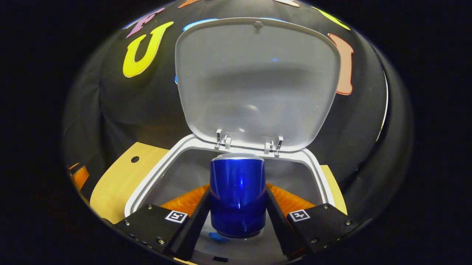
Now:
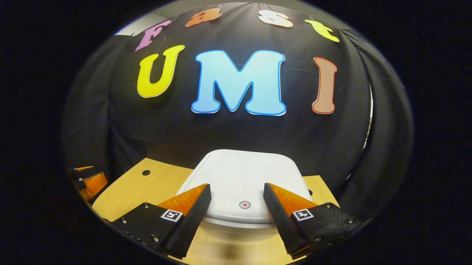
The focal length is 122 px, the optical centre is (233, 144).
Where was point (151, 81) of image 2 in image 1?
[135, 60]
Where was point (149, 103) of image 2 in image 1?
[134, 83]
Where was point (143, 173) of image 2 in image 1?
[132, 160]
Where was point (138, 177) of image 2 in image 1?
[128, 165]
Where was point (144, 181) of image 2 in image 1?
[133, 168]
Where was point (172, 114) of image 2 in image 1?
[157, 90]
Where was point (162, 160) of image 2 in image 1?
[151, 144]
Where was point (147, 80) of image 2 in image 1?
[132, 60]
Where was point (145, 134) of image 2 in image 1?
[133, 117]
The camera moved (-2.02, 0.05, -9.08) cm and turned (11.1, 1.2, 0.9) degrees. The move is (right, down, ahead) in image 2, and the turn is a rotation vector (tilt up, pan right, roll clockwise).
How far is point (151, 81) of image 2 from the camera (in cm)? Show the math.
Match in image 1: (135, 60)
Lens distortion: too large to triangulate
Depth ≈ 36.2 cm
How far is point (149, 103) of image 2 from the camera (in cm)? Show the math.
Match in image 1: (134, 83)
Lens distortion: too large to triangulate
Depth ≈ 41.1 cm
